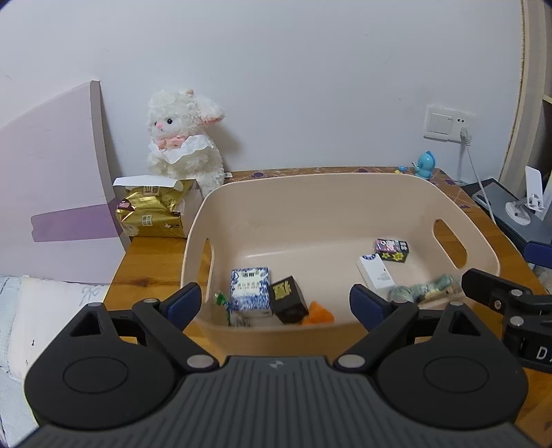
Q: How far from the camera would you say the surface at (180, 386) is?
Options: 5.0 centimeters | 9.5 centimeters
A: 5.0 centimeters
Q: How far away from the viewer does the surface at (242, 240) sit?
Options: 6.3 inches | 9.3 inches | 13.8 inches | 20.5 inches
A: 13.8 inches
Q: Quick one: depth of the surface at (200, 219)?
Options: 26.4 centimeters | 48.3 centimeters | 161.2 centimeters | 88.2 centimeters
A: 26.4 centimeters
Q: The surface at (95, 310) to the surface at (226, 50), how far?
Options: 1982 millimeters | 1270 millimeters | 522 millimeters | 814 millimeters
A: 522 millimeters
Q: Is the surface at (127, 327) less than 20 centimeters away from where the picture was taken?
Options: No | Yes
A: Yes
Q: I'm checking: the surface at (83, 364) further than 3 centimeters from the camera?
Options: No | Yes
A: Yes
